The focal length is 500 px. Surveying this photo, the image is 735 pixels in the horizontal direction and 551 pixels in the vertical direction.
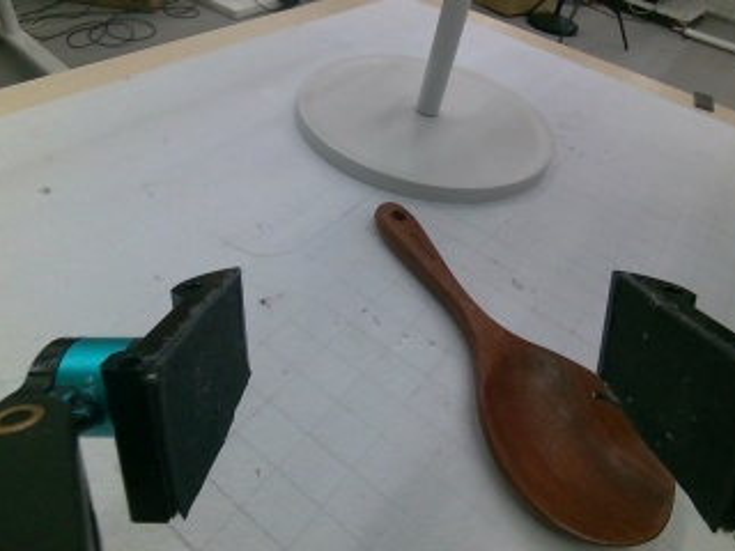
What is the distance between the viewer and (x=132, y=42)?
1.752 meters

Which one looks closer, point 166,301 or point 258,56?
point 166,301

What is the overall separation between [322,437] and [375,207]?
0.161 meters

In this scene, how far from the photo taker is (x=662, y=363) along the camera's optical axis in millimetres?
85

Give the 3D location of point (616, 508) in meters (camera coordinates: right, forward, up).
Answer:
(0.099, 0.196, -0.093)

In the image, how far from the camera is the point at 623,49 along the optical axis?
95.75 inches

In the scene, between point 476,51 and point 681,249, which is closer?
point 681,249

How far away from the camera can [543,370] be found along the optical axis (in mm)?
236

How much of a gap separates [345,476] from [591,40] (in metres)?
2.816

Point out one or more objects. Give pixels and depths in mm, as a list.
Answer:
- spoon (531,391): 229 mm

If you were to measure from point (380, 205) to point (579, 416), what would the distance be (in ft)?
0.531

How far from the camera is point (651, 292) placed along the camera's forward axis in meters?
0.091

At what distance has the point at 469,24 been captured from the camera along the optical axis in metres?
0.597

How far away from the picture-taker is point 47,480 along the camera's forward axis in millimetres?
49

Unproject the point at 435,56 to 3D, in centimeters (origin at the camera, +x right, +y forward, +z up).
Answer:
(5.0, 36.7, 16.2)

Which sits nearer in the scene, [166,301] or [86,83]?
[166,301]

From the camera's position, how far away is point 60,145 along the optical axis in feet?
1.071

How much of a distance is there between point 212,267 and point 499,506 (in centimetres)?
18.3
